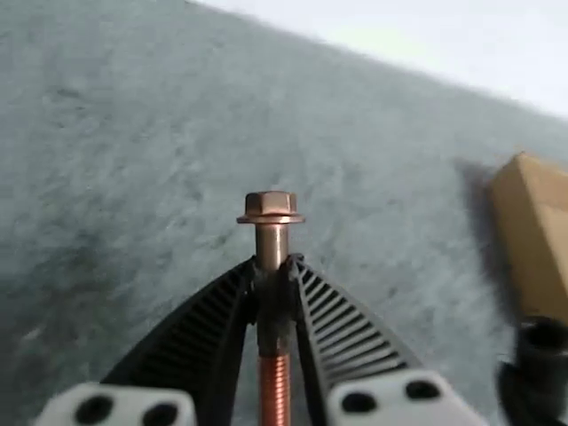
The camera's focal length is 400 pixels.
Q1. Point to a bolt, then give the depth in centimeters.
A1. (271,217), 11 cm

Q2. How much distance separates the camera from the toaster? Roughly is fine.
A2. I don't see a toaster.

